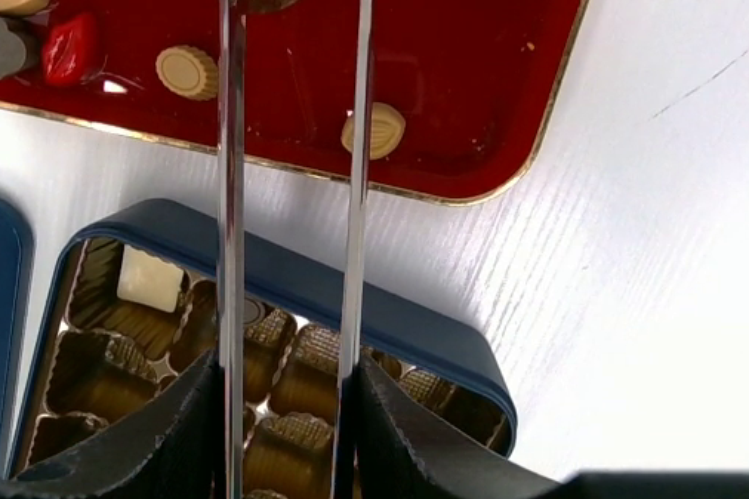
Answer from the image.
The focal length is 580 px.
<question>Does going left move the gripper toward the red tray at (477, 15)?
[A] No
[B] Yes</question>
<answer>A</answer>
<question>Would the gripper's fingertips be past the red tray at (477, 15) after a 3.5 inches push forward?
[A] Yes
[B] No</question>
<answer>B</answer>
